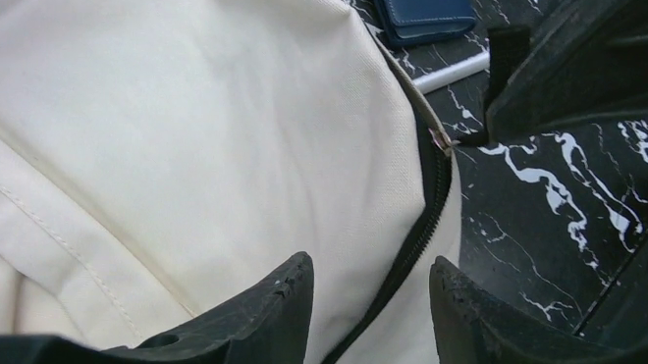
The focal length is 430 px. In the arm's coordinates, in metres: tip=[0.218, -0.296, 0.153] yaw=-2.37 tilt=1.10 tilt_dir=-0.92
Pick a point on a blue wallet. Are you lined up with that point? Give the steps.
Blue wallet: pixel (414, 3)
Where the gripper would land if it went straight down: (334, 276)
Error right in the image ≈ 0.058 m
Error up in the image ≈ 0.202 m
Image right, in the arm's axes = (cos(yaw), sin(yaw)) = (cos(-2.37), sin(-2.37)) = (-0.717, -0.697)
Image up, in the arm's axes = (-sin(yaw), cos(yaw)) = (0.697, -0.717)
Move = error right × image right + error up × image up = 0.058 × (-0.717, -0.697) + 0.202 × (0.697, -0.717) = (0.099, -0.185) m
Goal = tip + move = (0.218, -0.296) + (0.099, -0.185) = (0.317, -0.481) m
Length of the move = √(0.099² + (-0.185)²) = 0.210 m
Lined up (within 0.02 m)? 0.210 ≥ 0.02, so no
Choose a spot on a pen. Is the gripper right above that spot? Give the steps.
Pen: pixel (454, 70)
Where the gripper would land if it went straight down: (334, 276)
Error right in the image ≈ 0.095 m
Error up in the image ≈ 0.161 m
Image right, in the arm's axes = (cos(yaw), sin(yaw)) = (cos(-2.37), sin(-2.37)) = (-0.717, -0.697)
Image up, in the arm's axes = (-sin(yaw), cos(yaw)) = (0.697, -0.717)
Move = error right × image right + error up × image up = 0.095 × (-0.717, -0.697) + 0.161 × (0.697, -0.717) = (0.044, -0.182) m
Goal = tip + move = (0.218, -0.296) + (0.044, -0.182) = (0.262, -0.478) m
Length of the move = √(0.044² + (-0.182)²) = 0.187 m
Lined up (within 0.02 m)? 0.187 ≥ 0.02, so no
